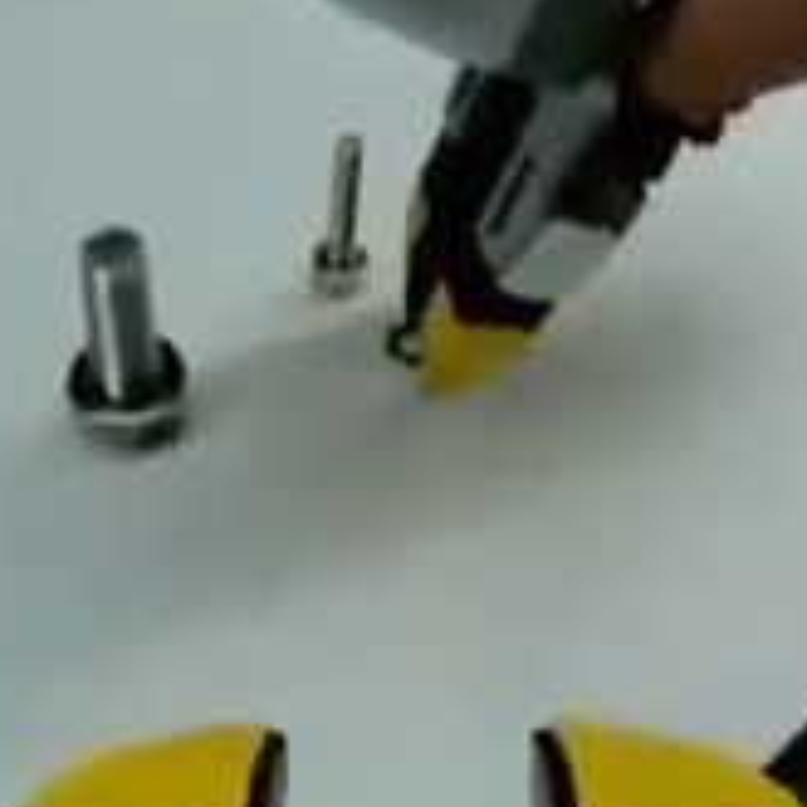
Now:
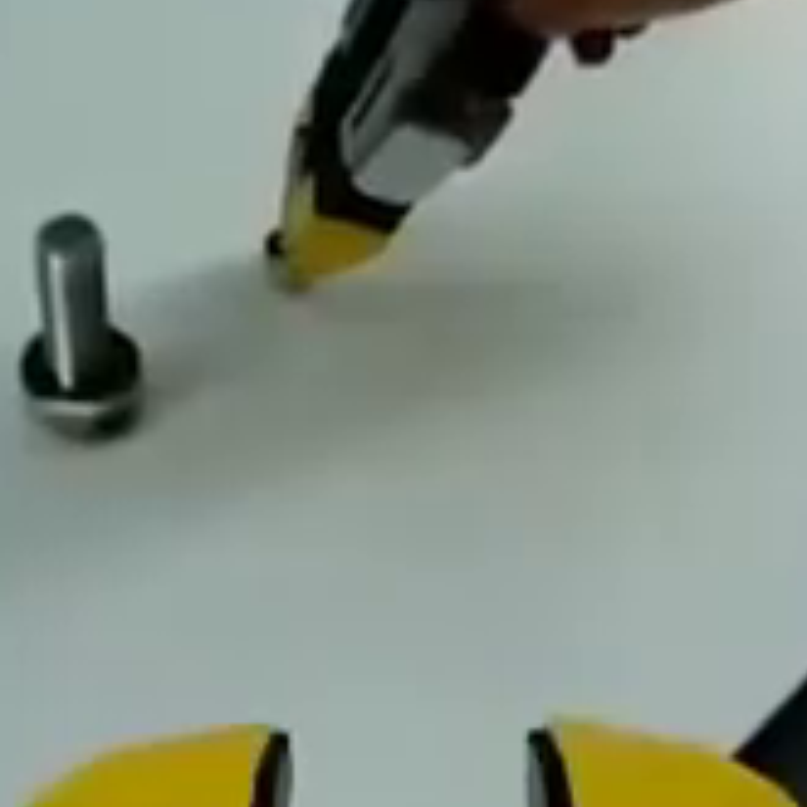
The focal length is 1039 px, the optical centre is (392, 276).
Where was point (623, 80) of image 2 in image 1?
hidden
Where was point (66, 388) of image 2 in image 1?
[113, 400]
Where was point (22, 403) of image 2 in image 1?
[69, 418]
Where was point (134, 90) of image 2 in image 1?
[176, 102]
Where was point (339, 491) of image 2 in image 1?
[387, 497]
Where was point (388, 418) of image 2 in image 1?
[435, 423]
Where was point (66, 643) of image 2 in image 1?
[116, 652]
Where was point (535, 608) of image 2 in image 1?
[583, 611]
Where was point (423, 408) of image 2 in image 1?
[469, 413]
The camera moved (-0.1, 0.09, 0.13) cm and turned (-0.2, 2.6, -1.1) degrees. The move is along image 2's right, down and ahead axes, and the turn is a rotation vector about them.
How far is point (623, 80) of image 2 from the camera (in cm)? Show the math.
Same point in image 1: hidden, so can't triangulate
Depth by eye ≈ 49.2 cm
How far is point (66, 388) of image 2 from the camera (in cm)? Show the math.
Same point in image 1: (113, 400)
Lens distortion: too large to triangulate
Depth by eye ≈ 28.7 cm
